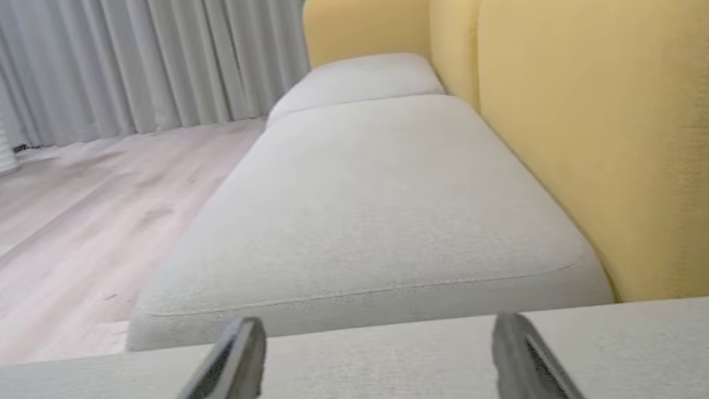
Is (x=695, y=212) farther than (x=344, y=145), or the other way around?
(x=344, y=145)

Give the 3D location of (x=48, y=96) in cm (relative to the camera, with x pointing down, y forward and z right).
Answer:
(-64.9, 380.4, -196.3)

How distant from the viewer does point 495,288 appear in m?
0.59

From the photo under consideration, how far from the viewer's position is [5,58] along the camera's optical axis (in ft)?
12.27

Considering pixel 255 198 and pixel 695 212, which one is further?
pixel 255 198

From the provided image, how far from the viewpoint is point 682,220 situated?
1.748 feet

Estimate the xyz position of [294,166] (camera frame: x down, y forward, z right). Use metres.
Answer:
(-0.054, 0.998, -0.103)

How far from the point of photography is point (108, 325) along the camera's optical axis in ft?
4.35

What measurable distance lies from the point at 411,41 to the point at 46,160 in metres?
2.26

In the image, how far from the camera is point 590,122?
701mm

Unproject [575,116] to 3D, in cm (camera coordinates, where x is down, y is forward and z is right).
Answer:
(-10.8, 75.4, 29.0)

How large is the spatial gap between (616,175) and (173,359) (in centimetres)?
49.6

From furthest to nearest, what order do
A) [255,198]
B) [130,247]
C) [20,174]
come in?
[20,174]
[130,247]
[255,198]

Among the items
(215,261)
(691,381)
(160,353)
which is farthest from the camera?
(215,261)

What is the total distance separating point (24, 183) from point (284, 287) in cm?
282.5

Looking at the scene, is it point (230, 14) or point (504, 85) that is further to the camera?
point (230, 14)

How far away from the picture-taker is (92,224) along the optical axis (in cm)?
210.4

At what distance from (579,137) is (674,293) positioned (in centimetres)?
26.1

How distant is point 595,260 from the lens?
624 millimetres

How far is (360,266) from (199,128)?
10.925ft

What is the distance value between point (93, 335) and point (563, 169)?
1.08m

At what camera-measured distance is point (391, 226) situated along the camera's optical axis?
68.7cm

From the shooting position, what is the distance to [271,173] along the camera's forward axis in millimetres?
983
